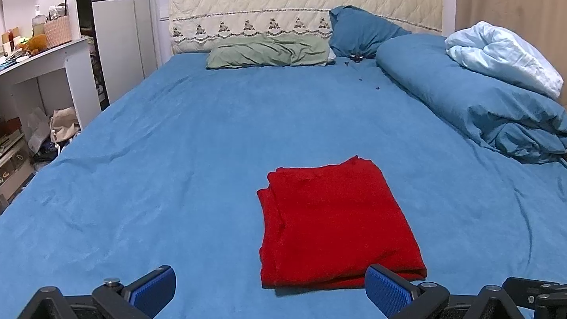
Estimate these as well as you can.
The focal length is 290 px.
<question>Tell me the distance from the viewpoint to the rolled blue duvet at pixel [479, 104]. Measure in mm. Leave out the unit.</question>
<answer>609</answer>
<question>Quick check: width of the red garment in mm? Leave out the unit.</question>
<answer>215</answer>
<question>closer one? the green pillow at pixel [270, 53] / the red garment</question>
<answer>red garment</answer>
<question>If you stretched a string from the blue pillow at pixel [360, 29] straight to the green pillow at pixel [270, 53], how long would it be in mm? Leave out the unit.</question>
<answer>592</answer>
